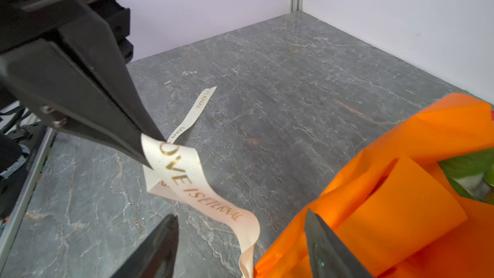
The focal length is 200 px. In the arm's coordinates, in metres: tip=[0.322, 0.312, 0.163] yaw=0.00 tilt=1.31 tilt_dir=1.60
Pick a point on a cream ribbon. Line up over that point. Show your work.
Cream ribbon: pixel (200, 183)
Spot straight below the gripper: (255, 277)
Error right in the image ≈ -0.019 m
Error up in the image ≈ 0.017 m
Image right, in the arm's axes = (cos(yaw), sin(yaw)) = (cos(0.00), sin(0.00)) = (1.000, 0.000)
Image up, in the arm's axes = (-sin(yaw), cos(yaw)) = (0.000, 1.000)
Move = error right * image right + error up * image up = -0.019 * (1.000, 0.000) + 0.017 * (0.000, 1.000) = (-0.019, 0.017) m
Goal = tip + move = (0.322, 0.312) + (-0.019, 0.017) = (0.303, 0.329) m
Length of the move = sqrt((-0.019)^2 + 0.017^2) = 0.025 m
Lined up before moving (within 0.02 m)? 0.025 >= 0.02, so no
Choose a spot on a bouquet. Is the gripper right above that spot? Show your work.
Bouquet: pixel (415, 217)
Spot straight below the gripper: (255, 277)
Error right in the image ≈ 0.105 m
Error up in the image ≈ 0.012 m
Image right, in the arm's axes = (cos(yaw), sin(yaw)) = (cos(0.00), sin(0.00)) = (1.000, 0.000)
Image up, in the arm's axes = (-sin(yaw), cos(yaw)) = (0.000, 1.000)
Move = error right * image right + error up * image up = 0.105 * (1.000, 0.000) + 0.012 * (0.000, 1.000) = (0.105, 0.012) m
Goal = tip + move = (0.322, 0.312) + (0.105, 0.012) = (0.427, 0.324) m
Length of the move = sqrt(0.105^2 + 0.012^2) = 0.106 m
Lined up (within 0.02 m)? 0.106 >= 0.02, so no
